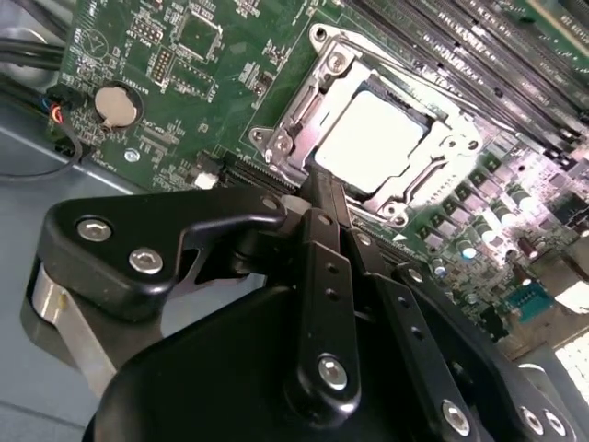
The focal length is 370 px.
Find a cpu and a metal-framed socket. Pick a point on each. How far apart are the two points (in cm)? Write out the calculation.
Cpu: pixel (373, 140), depth: about 17.7 cm
Metal-framed socket: pixel (277, 138), depth: about 18.1 cm
Gap in the image plane: about 4.7 cm
Depth gap = 18.1 - 17.7 = 0.4 cm
Straight-line distance = sqrt(gap in the image plane^2 + depth gap^2) = sqrt(4.7^2 + 0.4^2) = 4.7 cm
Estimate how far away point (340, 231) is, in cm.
12.4
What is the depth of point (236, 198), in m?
0.106
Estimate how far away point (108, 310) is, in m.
0.069
